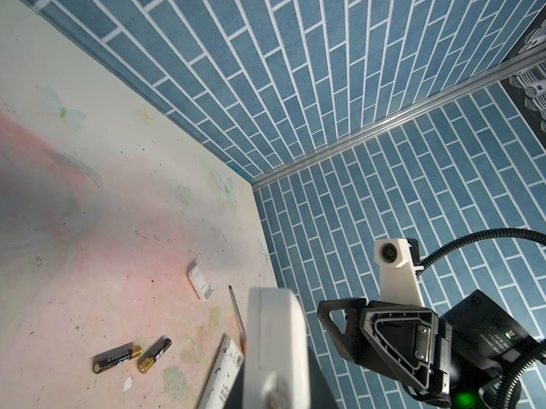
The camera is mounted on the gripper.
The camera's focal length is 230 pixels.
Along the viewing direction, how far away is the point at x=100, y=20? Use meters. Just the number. 0.351
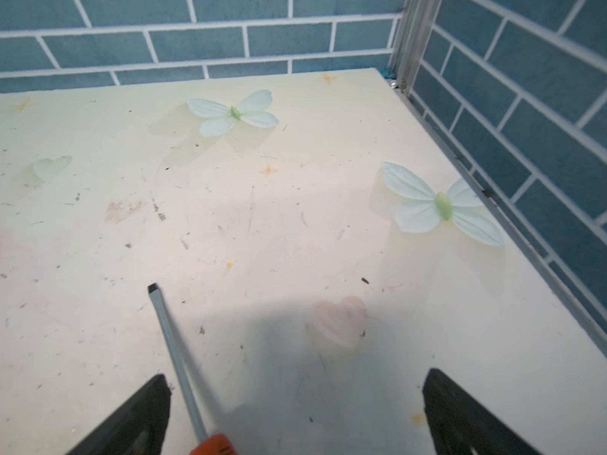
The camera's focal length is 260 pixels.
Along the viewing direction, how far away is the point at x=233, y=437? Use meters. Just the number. 0.126
